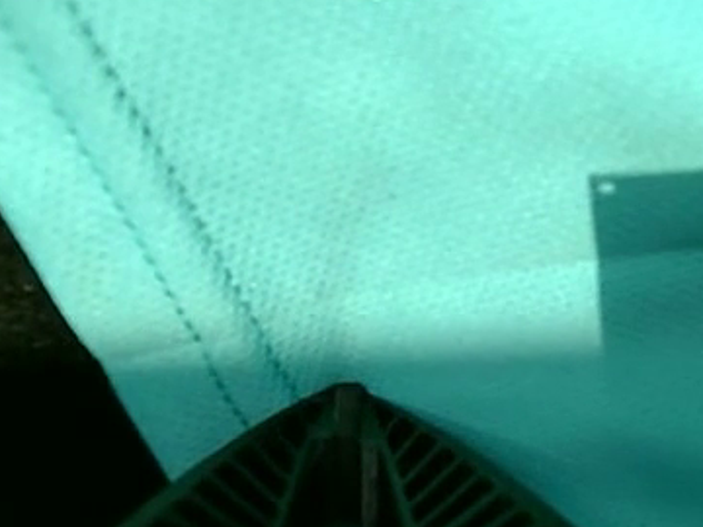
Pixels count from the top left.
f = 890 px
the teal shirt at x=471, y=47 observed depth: 0.114 meters.
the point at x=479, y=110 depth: 0.116 meters.
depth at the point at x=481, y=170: 0.118 meters.
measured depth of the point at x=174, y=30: 0.113 meters.
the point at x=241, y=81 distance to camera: 0.115 meters.
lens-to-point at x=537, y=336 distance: 0.125 meters.
